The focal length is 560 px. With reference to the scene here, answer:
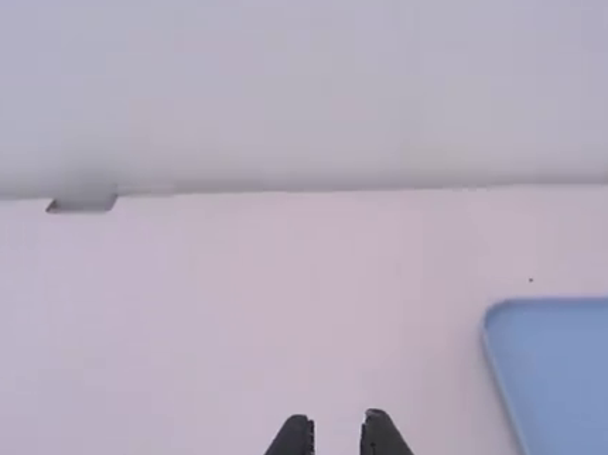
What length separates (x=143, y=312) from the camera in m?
0.419

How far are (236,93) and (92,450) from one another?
1.160 ft

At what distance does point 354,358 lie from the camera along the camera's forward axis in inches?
14.45

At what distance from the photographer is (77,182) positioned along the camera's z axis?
0.607m

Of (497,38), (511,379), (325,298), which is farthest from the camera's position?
(497,38)

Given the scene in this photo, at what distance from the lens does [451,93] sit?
1.795 ft

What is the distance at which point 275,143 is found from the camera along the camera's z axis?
57.9 cm

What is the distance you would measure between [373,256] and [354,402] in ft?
0.521

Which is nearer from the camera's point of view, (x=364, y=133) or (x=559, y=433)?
(x=559, y=433)

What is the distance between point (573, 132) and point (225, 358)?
42.7cm

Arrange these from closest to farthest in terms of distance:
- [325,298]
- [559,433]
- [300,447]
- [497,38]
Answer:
1. [300,447]
2. [559,433]
3. [325,298]
4. [497,38]

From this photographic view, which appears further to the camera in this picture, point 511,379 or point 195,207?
point 195,207

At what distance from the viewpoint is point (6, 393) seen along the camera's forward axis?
1.170 feet

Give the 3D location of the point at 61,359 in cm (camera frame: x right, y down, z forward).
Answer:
(-16.4, 9.0, 38.0)

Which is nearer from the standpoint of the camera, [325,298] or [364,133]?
[325,298]

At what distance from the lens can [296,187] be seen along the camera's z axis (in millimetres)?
603

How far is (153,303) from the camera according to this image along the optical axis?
1.406ft

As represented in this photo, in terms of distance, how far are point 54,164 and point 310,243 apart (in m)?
0.299

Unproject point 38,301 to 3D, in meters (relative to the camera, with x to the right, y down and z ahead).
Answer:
(-0.204, 0.057, 0.435)

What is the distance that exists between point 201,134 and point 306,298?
0.237 meters

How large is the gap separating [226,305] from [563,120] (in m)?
0.391

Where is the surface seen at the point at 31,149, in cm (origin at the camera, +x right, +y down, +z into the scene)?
(-28.1, -8.1, 58.8)

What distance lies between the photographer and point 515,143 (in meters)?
0.572
